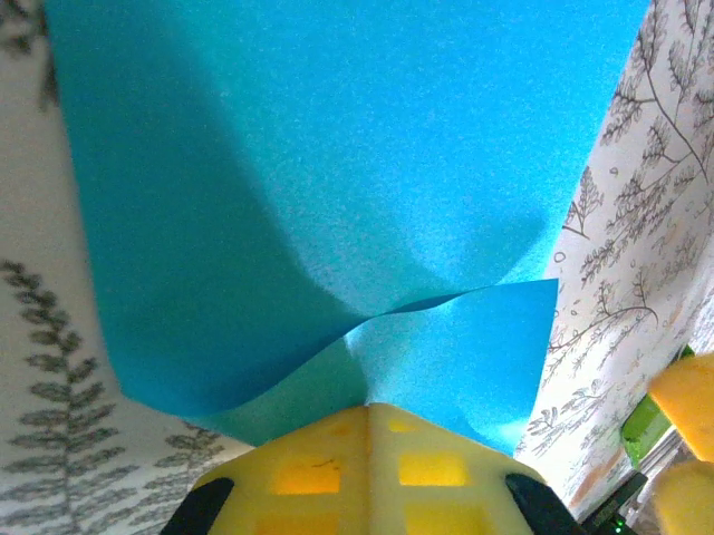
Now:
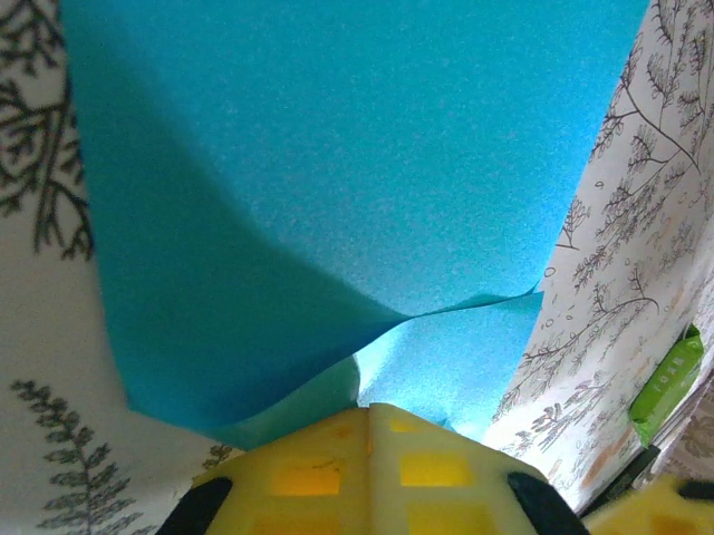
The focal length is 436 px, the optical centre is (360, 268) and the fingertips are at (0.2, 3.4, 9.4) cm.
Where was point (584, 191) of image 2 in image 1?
[598, 174]
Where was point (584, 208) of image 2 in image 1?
[597, 194]
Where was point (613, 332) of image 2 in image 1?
[613, 339]
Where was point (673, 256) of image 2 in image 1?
[675, 268]
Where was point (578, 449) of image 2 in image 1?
[570, 464]
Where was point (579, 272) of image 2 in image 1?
[587, 264]
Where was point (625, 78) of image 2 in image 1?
[647, 60]
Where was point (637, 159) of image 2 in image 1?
[651, 153]
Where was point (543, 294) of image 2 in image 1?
[557, 281]
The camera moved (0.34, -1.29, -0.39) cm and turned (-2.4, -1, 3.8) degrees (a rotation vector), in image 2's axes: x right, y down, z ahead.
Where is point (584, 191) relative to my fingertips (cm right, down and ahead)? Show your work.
Match in image 1: (598, 174)
Lens distortion: small
With the camera's turn undone = (598, 174) rotated by (2.4, 1, -3.8) degrees = (603, 137)
Shift in y = 137 − 191 = -54 px
Pixels from centre = 137 − 268 = -131 px
Depth = (focal length × move down − pixels from centre × move ahead) / shift = (436 × (-1.29) − (-131) × (-0.39)) / (-54) = (-562.44 − 51.09) / (-54) = -613.53 / (-54) = 11.4 cm
Right of the camera = (x − centre x) × depth / focal length = (584 − 360) × 11.4 / 436 = 5.9 cm
Down from the camera = (y − centre y) × depth / focal length = (191 − 268) × 11.4 / 436 = -2.0 cm
Offset = (right, down, depth) − fingertips = (5.9, -2.0, 11.4) − (0.2, 3.4, 9.4) = (5.7, -5.4, 2.0) cm
Is that point where the fingertips would close? no
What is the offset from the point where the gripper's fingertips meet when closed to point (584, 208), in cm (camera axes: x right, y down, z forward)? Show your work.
Match in image 1: (597, 194)
Lens distortion: small
With the camera's turn undone = (597, 194) rotated by (2.4, 1, -3.8) degrees = (603, 158)
Shift in y = 158 − 208 = -50 px
Pixels from centre = 158 − 268 = -110 px
Depth = (focal length × move down − pixels from centre × move ahead) / shift = (436 × (-1.29) − (-110) × (-0.39)) / (-50) = (-562.44 − 42.9) / (-50) = -605.34 / (-50) = 12.1 cm
Right of the camera = (x − centre x) × depth / focal length = (584 − 360) × 12.1 / 436 = 6.2 cm
Down from the camera = (y − centre y) × depth / focal length = (208 − 268) × 12.1 / 436 = -1.7 cm
Offset = (right, down, depth) − fingertips = (6.2, -1.7, 12.1) − (0.2, 3.4, 9.4) = (6.0, -5.1, 2.7) cm
Is that point where the fingertips would close? no
